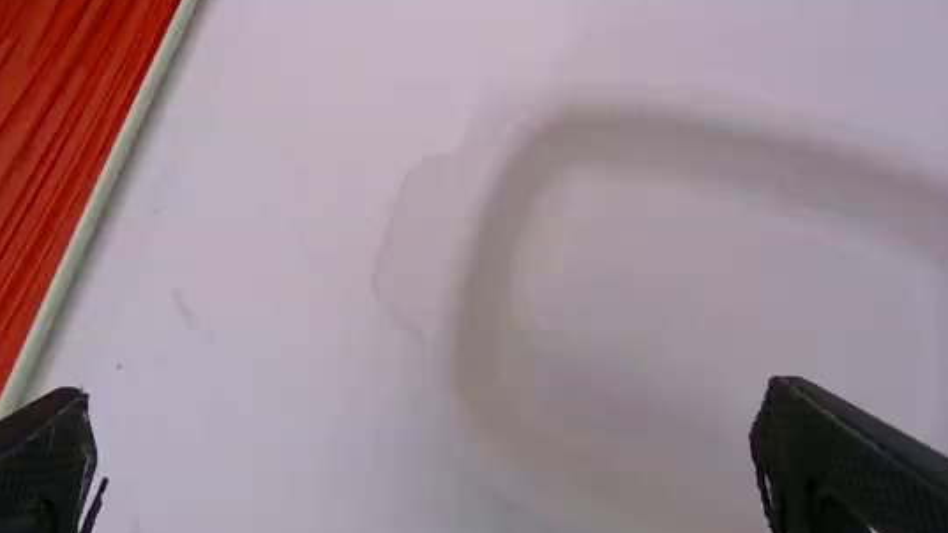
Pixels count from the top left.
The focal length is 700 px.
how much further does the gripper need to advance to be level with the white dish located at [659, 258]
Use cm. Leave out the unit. 15.0
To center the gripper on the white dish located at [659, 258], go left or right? right
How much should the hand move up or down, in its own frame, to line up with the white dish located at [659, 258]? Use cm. down by 7.2
